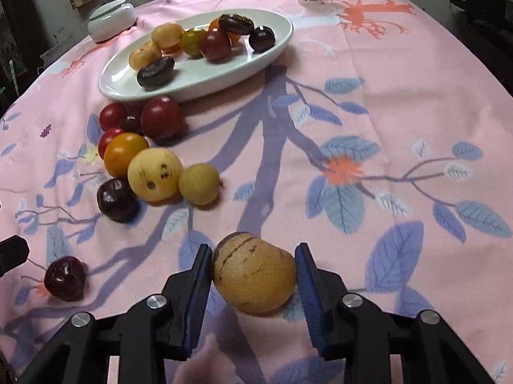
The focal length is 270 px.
Quick check: the tan streaked fruit wider than 2 centimeters? Reply YES or NO. YES
Judging from the image, how far is the pink leaf-print cloth at (410, 84) from the table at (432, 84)? Reply in plain English. About 2.6 centimeters, straight-line.
I'd like to know which is nearer the camera: the pink leaf-print cloth or the tan streaked fruit. Reply in plain English. The tan streaked fruit is nearer the lens.
How far into the scene is the table, counting from the camera? Reply in plain English. That's 21.0 centimeters.
